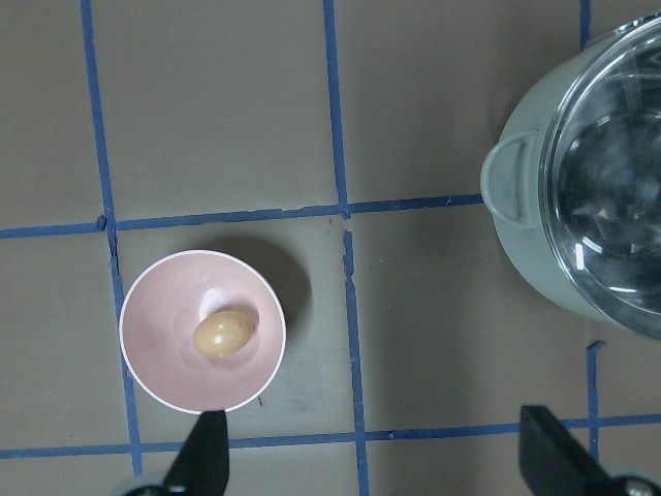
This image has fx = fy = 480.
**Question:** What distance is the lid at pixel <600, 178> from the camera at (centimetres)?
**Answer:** Close to 42.1 centimetres.

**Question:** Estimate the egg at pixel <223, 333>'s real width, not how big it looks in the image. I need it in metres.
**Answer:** It's about 0.056 metres across.

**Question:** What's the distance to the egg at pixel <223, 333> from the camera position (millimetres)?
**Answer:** About 455 millimetres.

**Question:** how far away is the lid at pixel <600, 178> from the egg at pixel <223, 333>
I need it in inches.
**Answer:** Close to 14.5 inches.

